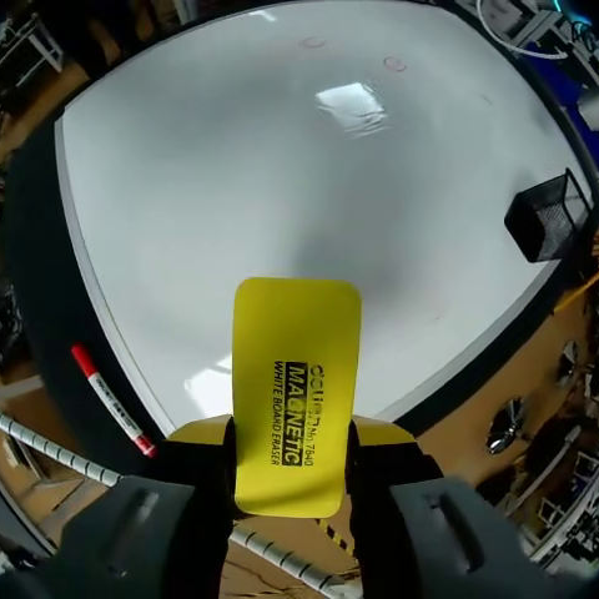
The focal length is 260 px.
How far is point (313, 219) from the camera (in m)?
0.218
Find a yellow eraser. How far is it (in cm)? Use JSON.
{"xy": [297, 325], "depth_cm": 9.6}
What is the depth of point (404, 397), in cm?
22.5
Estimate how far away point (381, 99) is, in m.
0.218
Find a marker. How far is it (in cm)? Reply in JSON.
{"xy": [116, 411], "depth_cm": 20.9}
